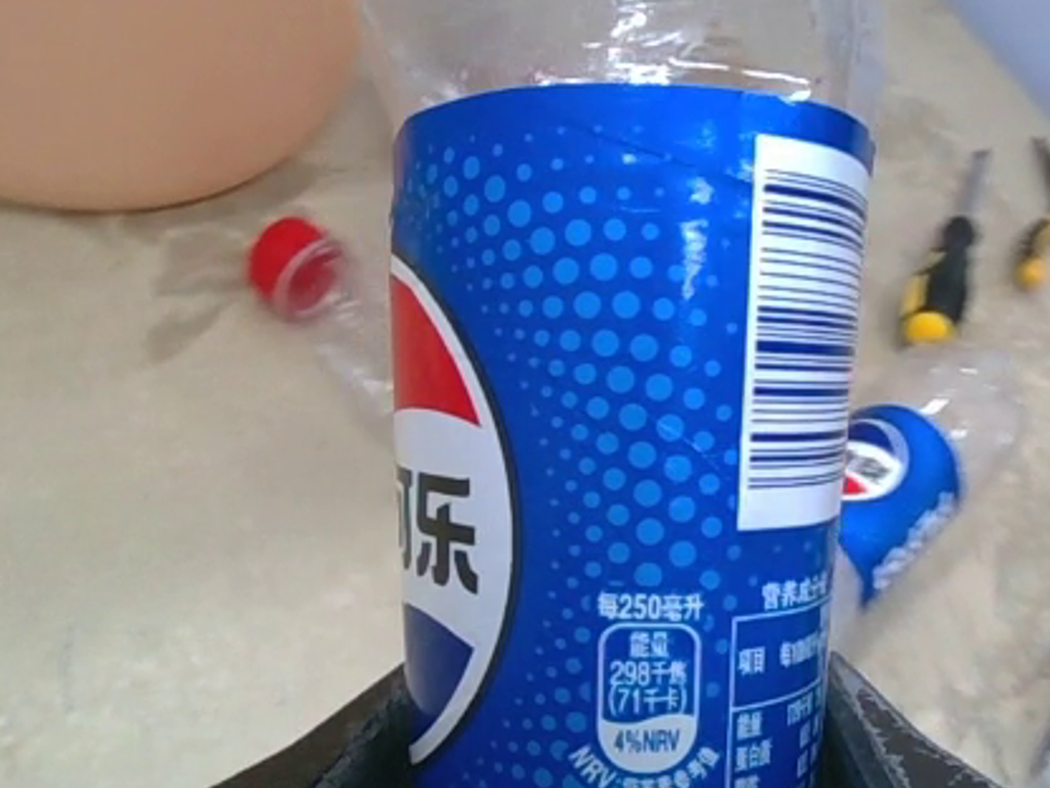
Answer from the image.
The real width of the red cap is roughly 31mm.
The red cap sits 367mm from the camera.
